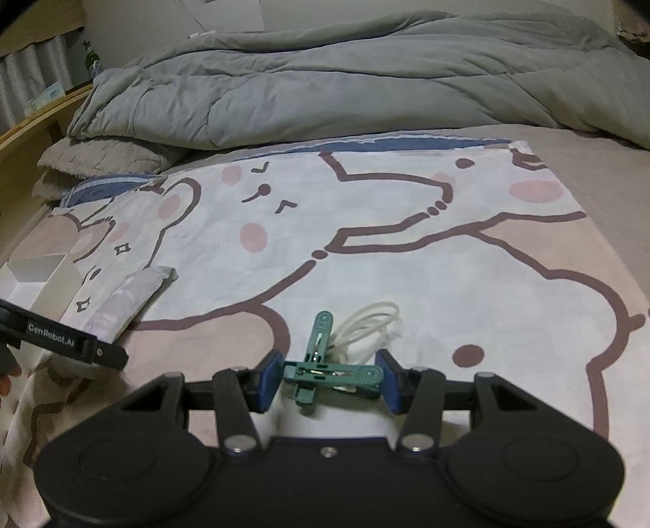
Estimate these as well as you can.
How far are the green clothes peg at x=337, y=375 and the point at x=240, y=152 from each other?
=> The Euclidean distance from the green clothes peg at x=337, y=375 to the point at x=240, y=152 measures 55.3 cm.
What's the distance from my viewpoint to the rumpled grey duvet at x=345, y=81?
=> As far as I can tell, the rumpled grey duvet at x=345, y=81 is 47.8 cm from the camera.
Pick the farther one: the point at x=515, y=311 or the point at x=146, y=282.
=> For the point at x=515, y=311 versus the point at x=146, y=282, the deeper object is the point at x=146, y=282.
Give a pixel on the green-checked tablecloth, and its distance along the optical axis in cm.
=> This photo doesn't show any green-checked tablecloth.
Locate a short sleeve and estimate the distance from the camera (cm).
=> I don't see a short sleeve.
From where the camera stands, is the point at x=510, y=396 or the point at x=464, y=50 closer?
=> Of the point at x=510, y=396 and the point at x=464, y=50, the lower depth value goes to the point at x=510, y=396.
